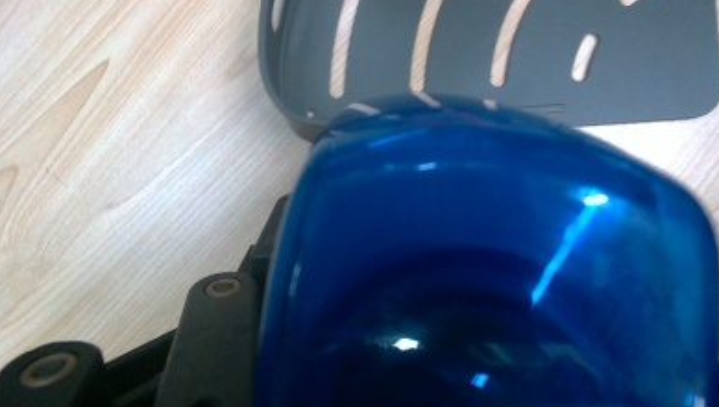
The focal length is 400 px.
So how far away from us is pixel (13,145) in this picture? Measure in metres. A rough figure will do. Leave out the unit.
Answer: 0.20
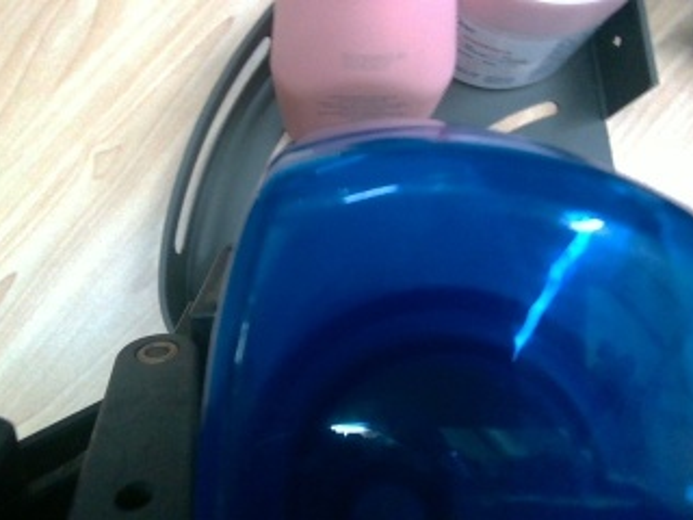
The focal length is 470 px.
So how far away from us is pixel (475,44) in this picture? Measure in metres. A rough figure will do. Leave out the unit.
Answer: 0.22
